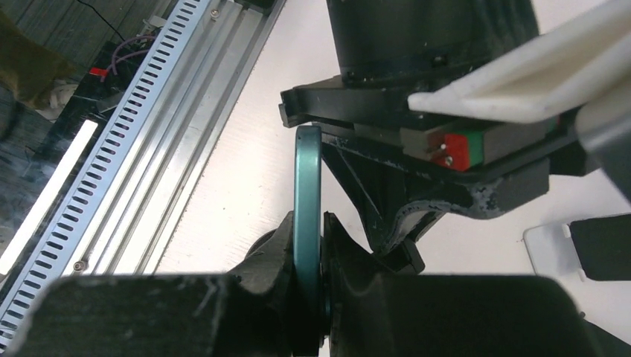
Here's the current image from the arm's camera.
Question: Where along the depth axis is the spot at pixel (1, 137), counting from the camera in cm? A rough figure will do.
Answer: 105

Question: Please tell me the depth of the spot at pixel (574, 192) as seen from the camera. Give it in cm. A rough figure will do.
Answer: 44

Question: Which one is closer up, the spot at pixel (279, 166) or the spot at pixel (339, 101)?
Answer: spot at pixel (339, 101)

